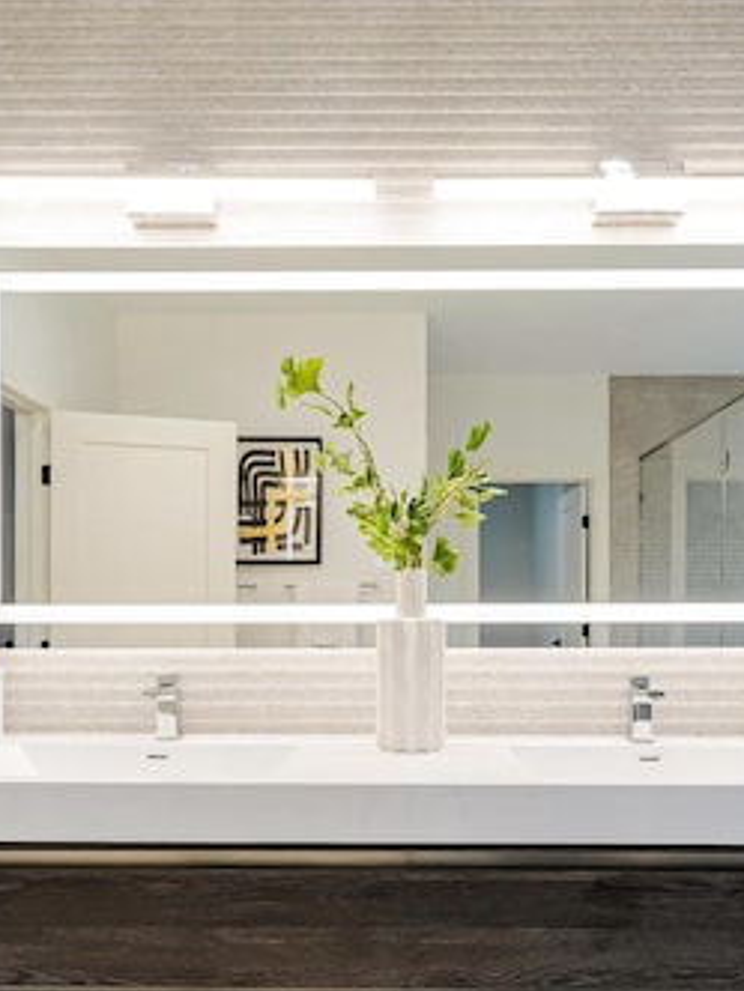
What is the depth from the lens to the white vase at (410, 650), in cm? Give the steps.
Edge pixels: (410, 569), (410, 754)
Actual size across the view ~ 33.2 cm
Size in the image = 754 - 569 = 185 px
Focal length ~ 1110 px
Distance = focal length * actual size / size in the image = 1110 * 33.2 / 185 = 199.2 cm
